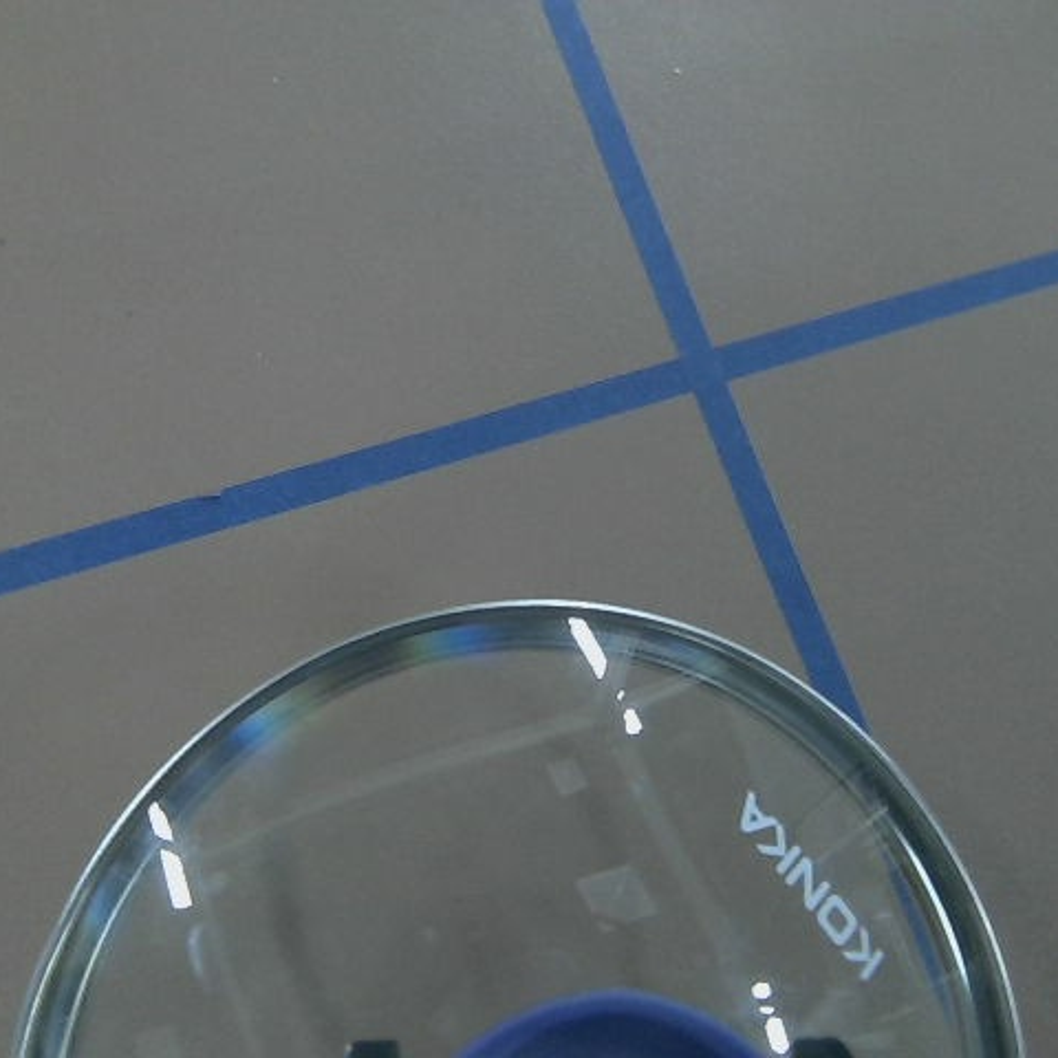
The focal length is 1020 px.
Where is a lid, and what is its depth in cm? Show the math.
Pixel: (444, 858)
Opposite edges: (113, 829), (937, 829)
Size in the image = 937 - 113 = 824 px
True size ~ 16.2 cm
Depth = focal length * true size / size in the image = 1020 * 16.2 / 824 = 20.1 cm
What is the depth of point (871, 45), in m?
0.315
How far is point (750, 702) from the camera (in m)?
0.213
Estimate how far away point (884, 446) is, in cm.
28.6
